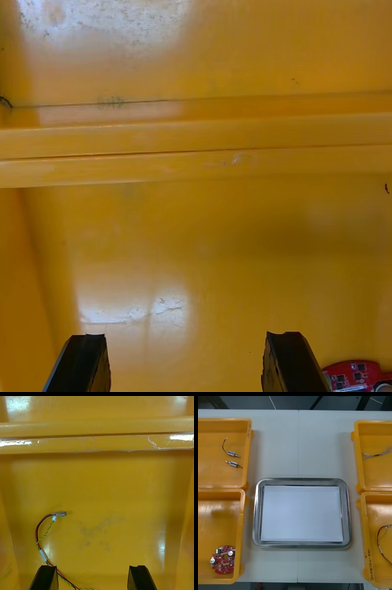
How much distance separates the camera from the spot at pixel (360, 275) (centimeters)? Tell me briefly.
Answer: That's 27.0cm.
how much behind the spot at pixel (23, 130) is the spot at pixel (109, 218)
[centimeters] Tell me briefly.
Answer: 8.7cm farther.
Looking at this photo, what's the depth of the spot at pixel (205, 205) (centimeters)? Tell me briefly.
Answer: 25.0cm, roughly.
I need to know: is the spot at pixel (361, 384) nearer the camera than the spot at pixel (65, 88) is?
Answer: nope
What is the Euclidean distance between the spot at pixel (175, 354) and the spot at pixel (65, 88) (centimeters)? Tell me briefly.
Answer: They're about 22.6cm apart.
